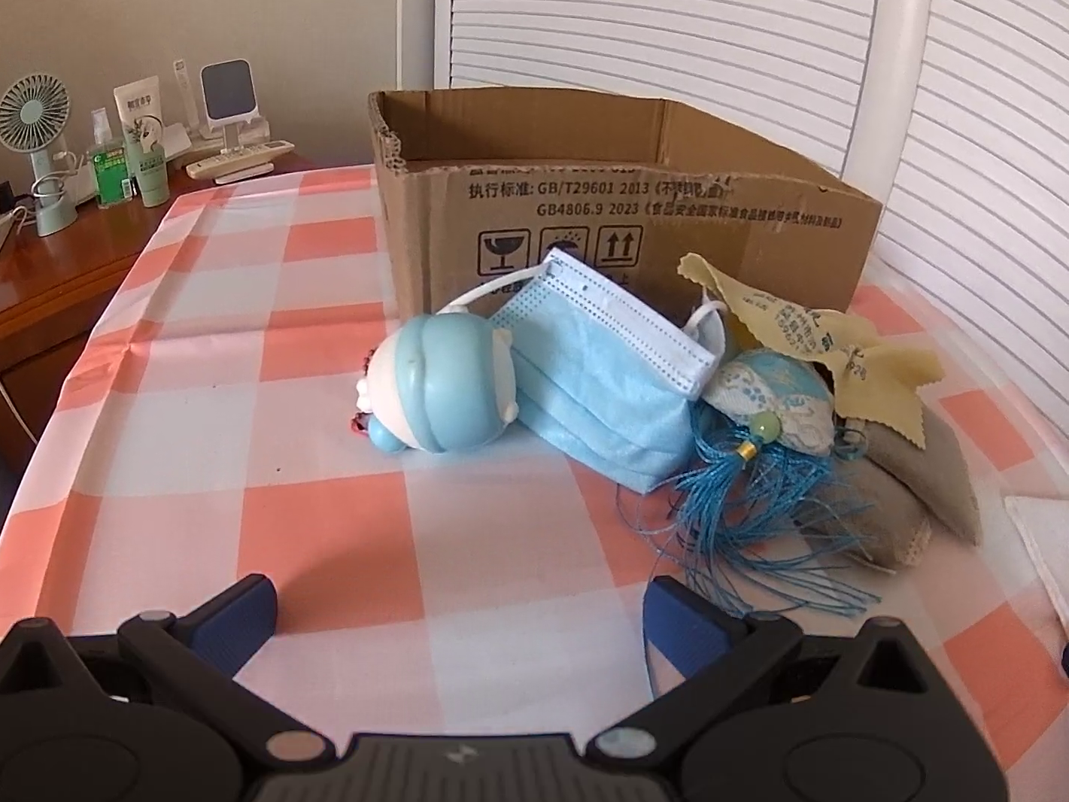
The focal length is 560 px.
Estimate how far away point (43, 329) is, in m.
0.413
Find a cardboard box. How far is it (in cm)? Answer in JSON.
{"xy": [490, 178], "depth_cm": 17.9}
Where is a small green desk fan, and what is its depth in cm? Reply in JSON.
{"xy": [34, 110], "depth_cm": 42.4}
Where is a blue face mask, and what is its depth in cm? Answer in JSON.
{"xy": [611, 379], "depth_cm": 17.4}
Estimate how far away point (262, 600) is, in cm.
12.9
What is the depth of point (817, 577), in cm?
15.0
